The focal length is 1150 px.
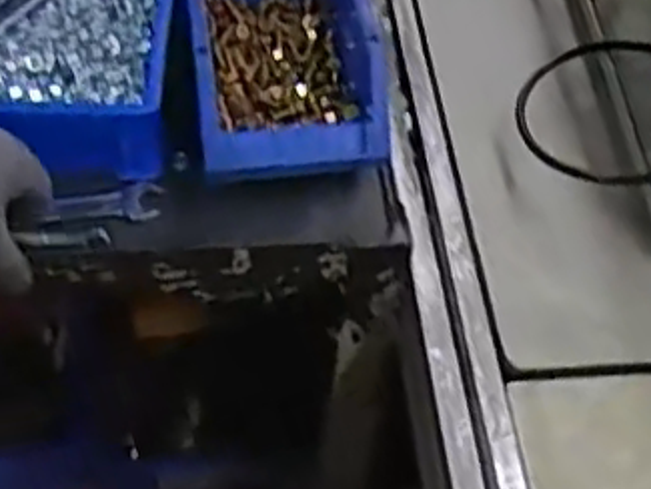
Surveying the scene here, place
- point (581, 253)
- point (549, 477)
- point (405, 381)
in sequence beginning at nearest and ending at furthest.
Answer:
point (549, 477), point (581, 253), point (405, 381)

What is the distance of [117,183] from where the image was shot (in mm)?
692

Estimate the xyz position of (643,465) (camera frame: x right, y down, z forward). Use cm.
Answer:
(16.7, 11.6, 60.4)

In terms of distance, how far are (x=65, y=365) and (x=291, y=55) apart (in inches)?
13.66

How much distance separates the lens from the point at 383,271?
2.209ft

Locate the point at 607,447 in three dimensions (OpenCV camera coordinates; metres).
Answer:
(0.149, 0.107, 0.607)

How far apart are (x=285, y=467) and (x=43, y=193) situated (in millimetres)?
387

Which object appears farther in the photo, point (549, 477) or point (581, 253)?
point (581, 253)

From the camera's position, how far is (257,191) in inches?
26.43

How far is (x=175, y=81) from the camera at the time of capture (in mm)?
673

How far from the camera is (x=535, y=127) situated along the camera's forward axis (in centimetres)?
74.5

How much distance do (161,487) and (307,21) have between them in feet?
1.390

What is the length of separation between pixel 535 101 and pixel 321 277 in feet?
0.638

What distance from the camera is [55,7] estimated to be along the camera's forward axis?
714 mm

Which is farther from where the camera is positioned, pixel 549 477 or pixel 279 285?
pixel 279 285

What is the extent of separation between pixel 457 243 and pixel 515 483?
6.29 inches

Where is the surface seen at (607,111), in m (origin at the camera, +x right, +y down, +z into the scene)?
(0.191, -0.090, 0.770)

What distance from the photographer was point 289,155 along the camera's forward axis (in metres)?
0.672

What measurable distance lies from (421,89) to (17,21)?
0.254m

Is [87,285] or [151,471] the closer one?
[87,285]

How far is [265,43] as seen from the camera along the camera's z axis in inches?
28.93

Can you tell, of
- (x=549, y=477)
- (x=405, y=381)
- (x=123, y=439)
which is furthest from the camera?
(x=123, y=439)

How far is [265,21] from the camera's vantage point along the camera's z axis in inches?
28.80
